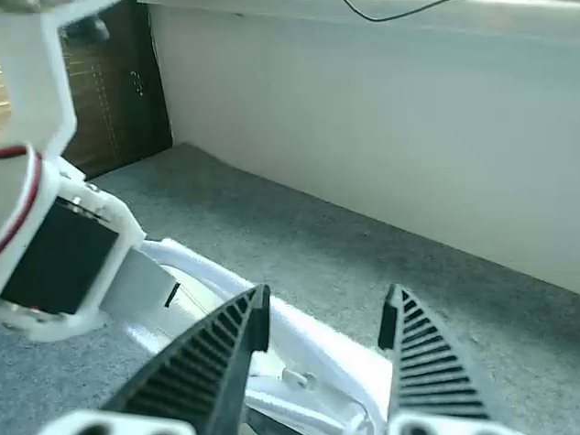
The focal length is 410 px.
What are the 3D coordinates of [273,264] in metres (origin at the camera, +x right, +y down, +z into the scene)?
(-0.019, 0.054, 0.481)

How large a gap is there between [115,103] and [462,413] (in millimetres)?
746

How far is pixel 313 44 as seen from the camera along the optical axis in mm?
501

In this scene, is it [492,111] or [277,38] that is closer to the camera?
[492,111]

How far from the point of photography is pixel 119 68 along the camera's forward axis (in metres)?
0.691

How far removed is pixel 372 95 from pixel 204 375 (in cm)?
44.4

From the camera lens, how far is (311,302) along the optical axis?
0.427 metres

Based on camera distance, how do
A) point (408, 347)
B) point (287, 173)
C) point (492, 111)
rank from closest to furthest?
1. point (408, 347)
2. point (492, 111)
3. point (287, 173)

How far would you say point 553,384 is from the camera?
0.340 m

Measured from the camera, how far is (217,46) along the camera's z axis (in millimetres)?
609

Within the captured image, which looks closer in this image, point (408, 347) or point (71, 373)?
point (408, 347)

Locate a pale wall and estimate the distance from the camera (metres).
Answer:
[409, 135], 0.473 metres

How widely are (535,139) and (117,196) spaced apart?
20.95 inches

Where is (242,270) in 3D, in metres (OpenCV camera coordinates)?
(-0.054, 0.061, 0.472)

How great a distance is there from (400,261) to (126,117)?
0.531 m

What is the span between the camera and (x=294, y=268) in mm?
473

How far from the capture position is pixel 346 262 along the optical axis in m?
0.481

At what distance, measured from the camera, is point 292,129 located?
0.587 m
